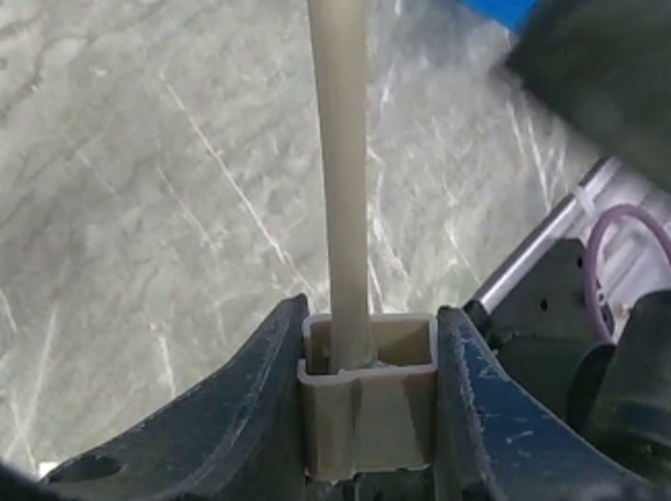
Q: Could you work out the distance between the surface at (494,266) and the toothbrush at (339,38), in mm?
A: 332mm.
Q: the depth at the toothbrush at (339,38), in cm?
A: 9.7cm.
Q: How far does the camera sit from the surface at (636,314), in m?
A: 0.316m.
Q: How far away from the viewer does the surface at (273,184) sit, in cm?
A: 33.4cm.
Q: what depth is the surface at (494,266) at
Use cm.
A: 41.6cm.
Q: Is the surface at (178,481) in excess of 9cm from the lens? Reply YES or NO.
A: NO.
